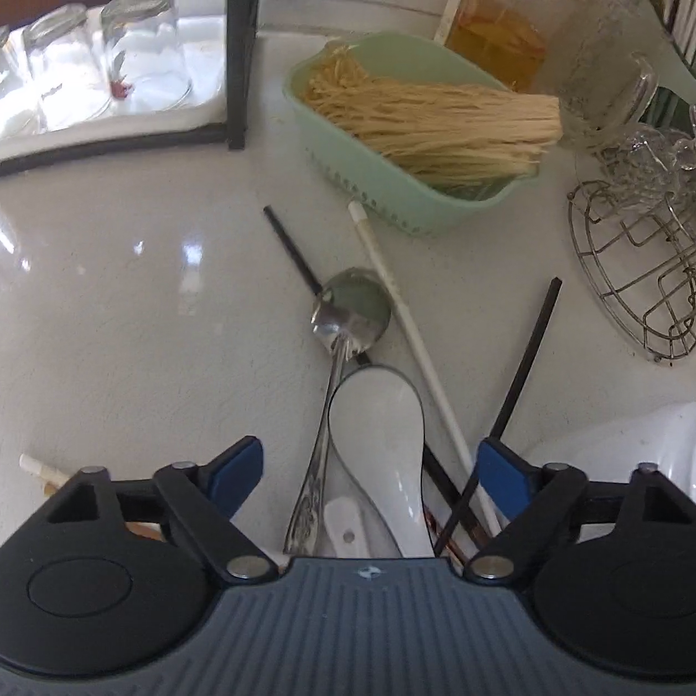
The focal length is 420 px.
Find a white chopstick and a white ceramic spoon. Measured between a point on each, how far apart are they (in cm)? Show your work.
White chopstick: pixel (364, 230), depth ≈ 22.9 cm
White ceramic spoon: pixel (377, 420), depth ≈ 18.1 cm
Difference across the image ≈ 9.8 cm
Depth difference = 22.9 − 18.1 = 4.8 cm
Distance = √(difference across the image² + depth difference²) = √(9.8² + 4.8²) = 10.9 cm
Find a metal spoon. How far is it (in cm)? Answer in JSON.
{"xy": [352, 308], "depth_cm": 21.0}
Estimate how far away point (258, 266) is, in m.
0.212
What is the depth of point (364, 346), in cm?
20.7
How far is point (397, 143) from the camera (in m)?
0.199
